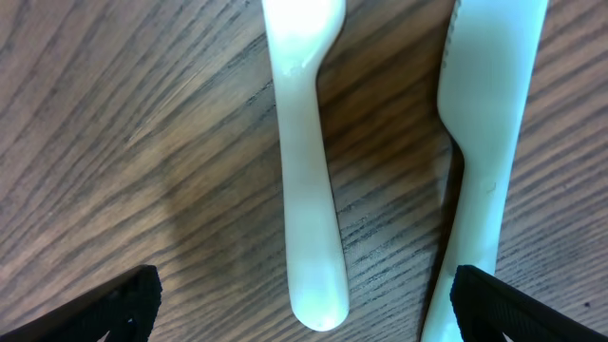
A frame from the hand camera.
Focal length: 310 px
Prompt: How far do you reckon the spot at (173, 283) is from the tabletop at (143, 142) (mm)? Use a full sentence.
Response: The spot at (173, 283) and the tabletop at (143, 142) sit about 59mm from each other.

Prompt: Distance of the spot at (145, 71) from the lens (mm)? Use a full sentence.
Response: The distance between the camera and the spot at (145, 71) comes out to 95mm.

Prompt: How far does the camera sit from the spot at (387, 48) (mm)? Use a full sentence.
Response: The spot at (387, 48) sits 87mm from the camera.

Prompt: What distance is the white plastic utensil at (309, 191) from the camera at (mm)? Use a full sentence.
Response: The distance between the lens and the white plastic utensil at (309, 191) is 104mm.

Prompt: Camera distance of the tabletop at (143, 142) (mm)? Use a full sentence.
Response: The distance between the lens and the tabletop at (143, 142) is 104mm.

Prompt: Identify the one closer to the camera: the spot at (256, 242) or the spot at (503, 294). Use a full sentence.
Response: Between the spot at (256, 242) and the spot at (503, 294), the one that comes first in depth is the spot at (503, 294).

